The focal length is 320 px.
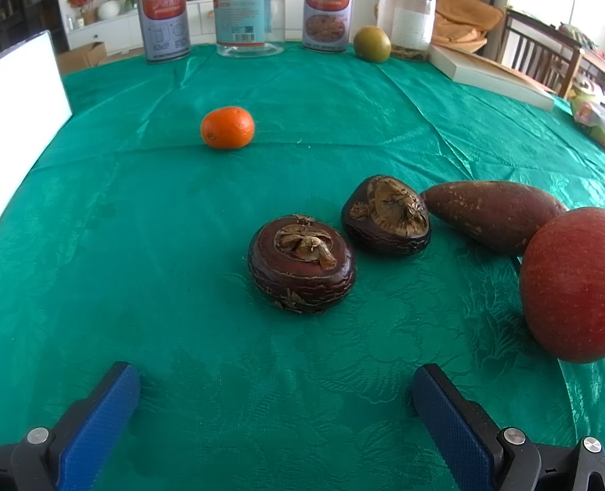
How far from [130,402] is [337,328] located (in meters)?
0.083

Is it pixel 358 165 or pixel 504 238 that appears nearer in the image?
pixel 504 238

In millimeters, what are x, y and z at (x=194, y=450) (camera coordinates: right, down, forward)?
(-35, 68, 88)

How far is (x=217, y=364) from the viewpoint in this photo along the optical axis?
110mm

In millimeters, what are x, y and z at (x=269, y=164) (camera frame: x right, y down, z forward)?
(-20, -49, 192)

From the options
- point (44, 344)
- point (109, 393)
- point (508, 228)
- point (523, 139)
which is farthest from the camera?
point (523, 139)

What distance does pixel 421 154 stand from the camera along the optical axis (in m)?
0.216

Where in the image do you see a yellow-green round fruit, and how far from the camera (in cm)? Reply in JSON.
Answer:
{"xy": [372, 44], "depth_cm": 34.4}

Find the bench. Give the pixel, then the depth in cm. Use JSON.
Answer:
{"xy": [279, 451], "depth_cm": 9.1}

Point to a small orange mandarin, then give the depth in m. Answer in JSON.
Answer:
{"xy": [227, 127], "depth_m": 0.186}

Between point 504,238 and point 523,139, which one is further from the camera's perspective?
point 523,139

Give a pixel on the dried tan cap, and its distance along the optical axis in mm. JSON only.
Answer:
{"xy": [301, 265], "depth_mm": 118}

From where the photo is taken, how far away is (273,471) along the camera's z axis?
8.7 centimetres

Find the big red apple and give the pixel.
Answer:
(579, 285)

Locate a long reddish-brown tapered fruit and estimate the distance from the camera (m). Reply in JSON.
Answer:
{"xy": [495, 215], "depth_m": 0.140}

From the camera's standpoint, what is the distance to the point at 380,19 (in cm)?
38.2

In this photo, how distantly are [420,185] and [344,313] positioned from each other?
0.348ft

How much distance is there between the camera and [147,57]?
1.132ft

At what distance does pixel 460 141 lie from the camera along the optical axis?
239mm

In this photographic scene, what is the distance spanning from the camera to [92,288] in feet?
0.414

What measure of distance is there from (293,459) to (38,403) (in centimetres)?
10.5

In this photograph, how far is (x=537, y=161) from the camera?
244 mm

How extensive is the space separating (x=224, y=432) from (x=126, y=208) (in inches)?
5.13
